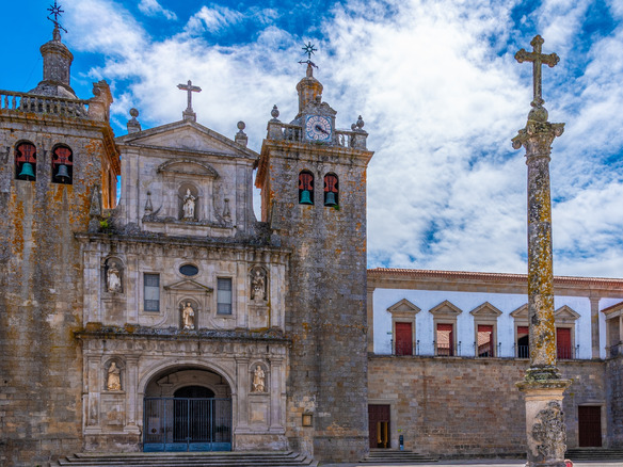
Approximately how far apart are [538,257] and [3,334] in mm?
15770

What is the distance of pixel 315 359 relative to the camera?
24957 mm

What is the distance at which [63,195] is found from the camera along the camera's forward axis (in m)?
24.2

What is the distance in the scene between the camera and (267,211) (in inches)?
1038

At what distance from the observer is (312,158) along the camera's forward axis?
26275 millimetres

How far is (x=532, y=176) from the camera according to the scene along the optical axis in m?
14.2

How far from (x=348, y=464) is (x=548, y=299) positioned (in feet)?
40.6

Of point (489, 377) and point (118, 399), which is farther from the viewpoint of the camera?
point (489, 377)

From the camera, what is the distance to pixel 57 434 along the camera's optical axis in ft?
74.6

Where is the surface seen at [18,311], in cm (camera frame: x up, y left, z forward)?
(-225, 838, 2313)

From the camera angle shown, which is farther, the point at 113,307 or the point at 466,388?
the point at 466,388

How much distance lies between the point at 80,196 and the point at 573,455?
19.5 metres

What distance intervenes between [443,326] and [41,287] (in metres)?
14.7

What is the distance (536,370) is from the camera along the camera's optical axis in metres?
13.1

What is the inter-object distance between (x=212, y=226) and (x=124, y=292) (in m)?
3.37

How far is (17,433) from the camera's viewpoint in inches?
887

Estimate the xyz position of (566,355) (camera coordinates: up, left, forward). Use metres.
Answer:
(-4.79, -10.02, 30.69)

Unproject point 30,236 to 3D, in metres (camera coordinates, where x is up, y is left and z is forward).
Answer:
(-0.08, 8.24, 23.66)

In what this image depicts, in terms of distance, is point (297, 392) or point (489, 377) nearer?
point (297, 392)

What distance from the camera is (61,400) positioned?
75.2ft

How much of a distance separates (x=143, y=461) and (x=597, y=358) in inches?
717
